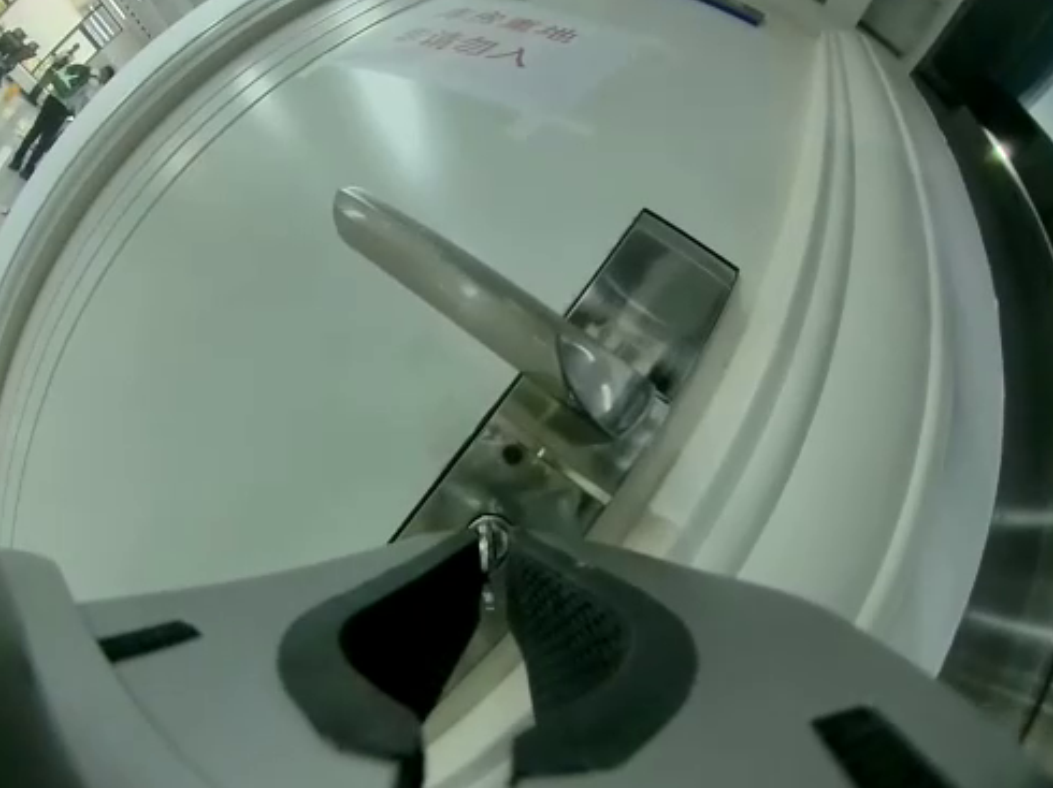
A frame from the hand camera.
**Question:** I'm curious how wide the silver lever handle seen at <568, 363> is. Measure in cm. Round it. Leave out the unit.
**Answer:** 2

